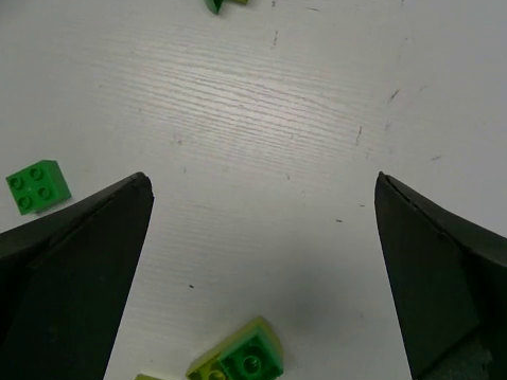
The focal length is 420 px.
**Question:** In image coordinates where y increases downward, which object has the bigger y value: the green lego at (x=38, y=186) or the square green brick at (x=252, y=363)?
**Answer:** the square green brick

**Question:** Is it true that the green lego at (x=38, y=186) is anywhere but the right half of the image?
**Answer:** yes

**Question:** Sweeping a vertical line from the image's left edge toward its right, would it reach the square green brick at (x=252, y=363) before the green lego at (x=38, y=186)?
**Answer:** no

